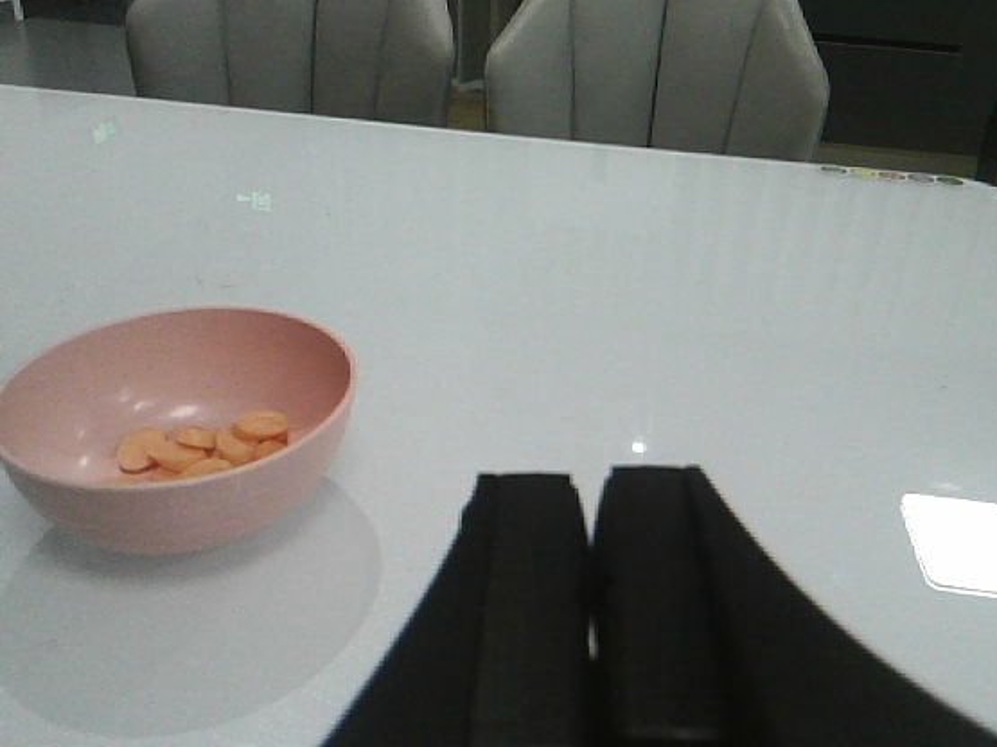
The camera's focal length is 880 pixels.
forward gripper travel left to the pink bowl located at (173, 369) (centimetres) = 27.1
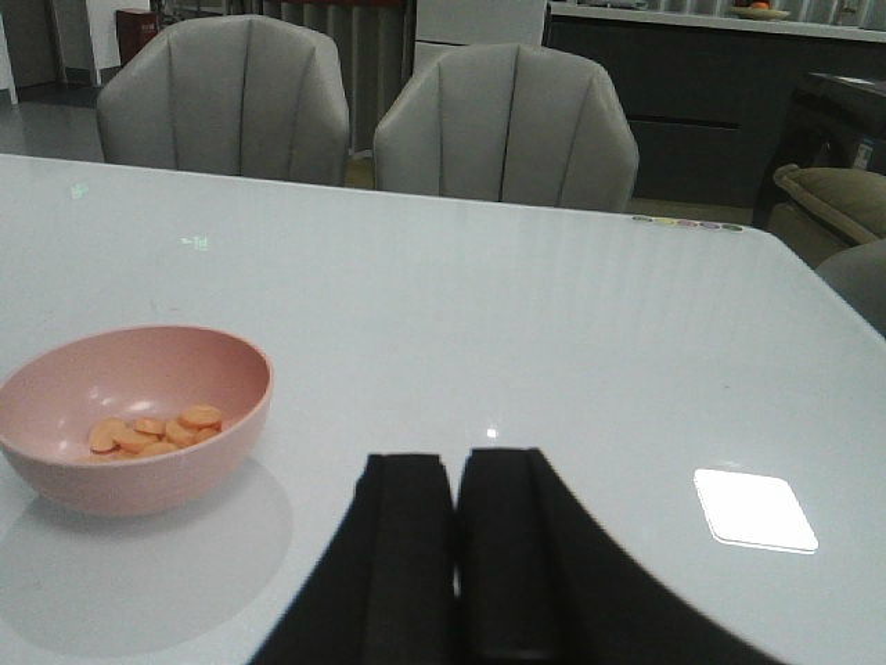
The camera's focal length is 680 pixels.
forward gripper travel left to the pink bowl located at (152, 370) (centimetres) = 27.5
